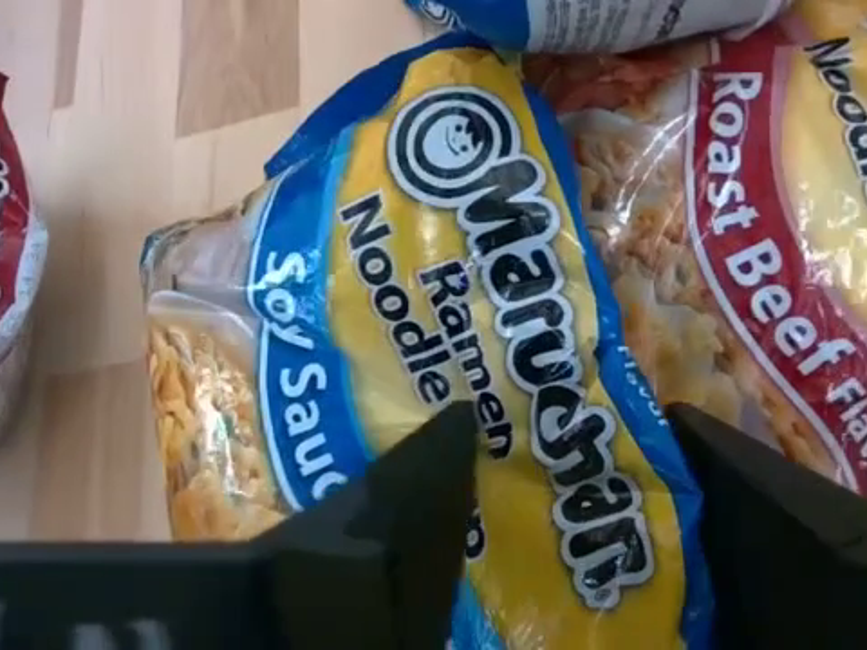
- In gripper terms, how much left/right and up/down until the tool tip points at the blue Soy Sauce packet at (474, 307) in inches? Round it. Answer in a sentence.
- Correction is 1 inch to the left and 1 inch up.
